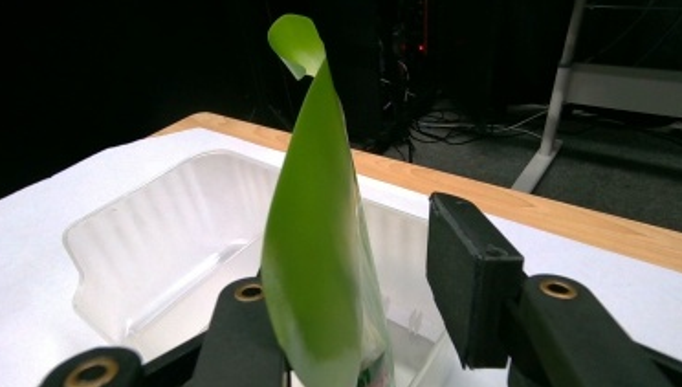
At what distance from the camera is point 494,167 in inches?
62.78

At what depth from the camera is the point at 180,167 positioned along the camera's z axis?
1.003 ft

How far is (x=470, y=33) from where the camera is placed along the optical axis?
1.62m

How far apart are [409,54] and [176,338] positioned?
1803mm

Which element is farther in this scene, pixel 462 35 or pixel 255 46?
pixel 462 35

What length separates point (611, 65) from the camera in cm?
138.0

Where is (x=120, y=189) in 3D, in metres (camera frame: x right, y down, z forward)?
(-0.258, -0.004, 0.467)

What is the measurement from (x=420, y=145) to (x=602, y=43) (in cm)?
78.0

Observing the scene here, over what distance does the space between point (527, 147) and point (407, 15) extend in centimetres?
78.9

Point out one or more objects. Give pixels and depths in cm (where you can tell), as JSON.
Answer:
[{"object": "pouch", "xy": [316, 254]}, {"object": "tray", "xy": [160, 244], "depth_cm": 30.6}]

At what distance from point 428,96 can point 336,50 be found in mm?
666

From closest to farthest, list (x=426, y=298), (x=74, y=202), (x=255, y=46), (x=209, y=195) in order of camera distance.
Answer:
(x=426, y=298)
(x=209, y=195)
(x=74, y=202)
(x=255, y=46)

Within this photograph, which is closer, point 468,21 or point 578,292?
point 578,292

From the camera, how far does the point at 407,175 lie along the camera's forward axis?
0.46 meters

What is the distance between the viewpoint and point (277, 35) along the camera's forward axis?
0.14 m

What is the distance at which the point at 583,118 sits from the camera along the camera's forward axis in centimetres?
181.2

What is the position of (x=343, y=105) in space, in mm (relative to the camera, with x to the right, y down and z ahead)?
(12, -373, 1697)

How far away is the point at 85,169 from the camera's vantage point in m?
0.52
